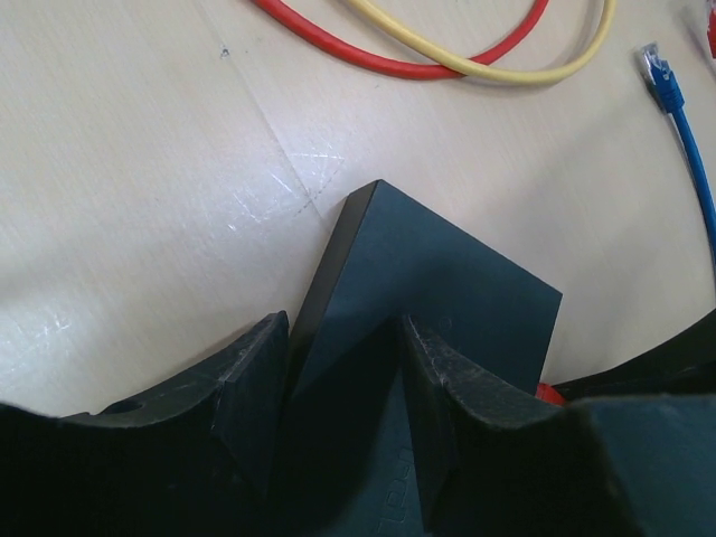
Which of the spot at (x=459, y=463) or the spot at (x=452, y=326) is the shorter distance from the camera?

That would be the spot at (x=459, y=463).

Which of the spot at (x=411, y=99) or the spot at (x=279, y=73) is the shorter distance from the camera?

That would be the spot at (x=279, y=73).

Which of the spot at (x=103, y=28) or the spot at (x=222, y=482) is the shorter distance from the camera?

That would be the spot at (x=222, y=482).

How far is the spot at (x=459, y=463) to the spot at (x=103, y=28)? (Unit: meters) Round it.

approx 0.16 metres

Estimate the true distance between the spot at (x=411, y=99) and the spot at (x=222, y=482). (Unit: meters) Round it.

Around 0.16 metres, point to point.

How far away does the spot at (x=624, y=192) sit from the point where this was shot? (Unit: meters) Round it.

I'd estimate 0.25 metres.

